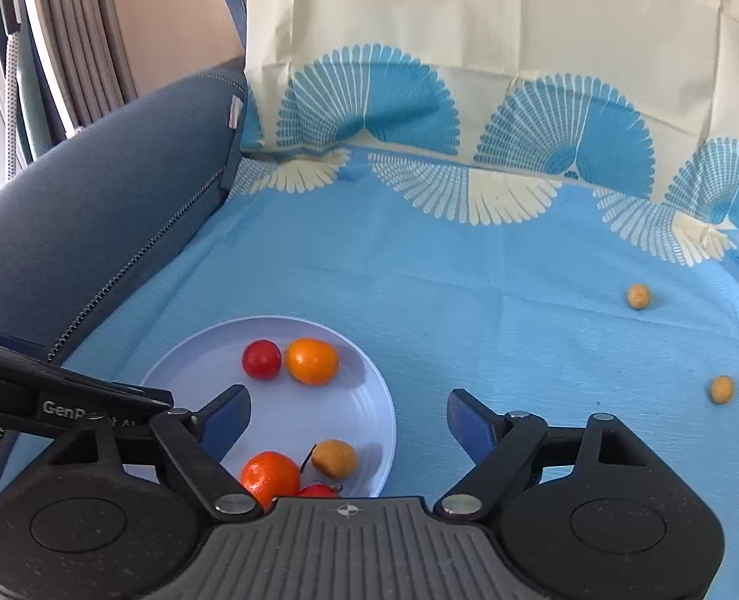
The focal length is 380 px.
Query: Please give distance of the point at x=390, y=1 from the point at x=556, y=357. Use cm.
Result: They're about 46.4 cm apart.
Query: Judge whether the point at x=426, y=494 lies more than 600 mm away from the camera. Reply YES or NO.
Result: NO
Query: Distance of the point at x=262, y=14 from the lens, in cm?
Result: I'd say 43.2 cm.
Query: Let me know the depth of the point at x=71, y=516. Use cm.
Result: Its depth is about 4.1 cm.
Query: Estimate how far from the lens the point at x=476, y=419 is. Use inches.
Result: 4.1 in or so.
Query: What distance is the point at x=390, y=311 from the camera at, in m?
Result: I'd say 0.340 m.
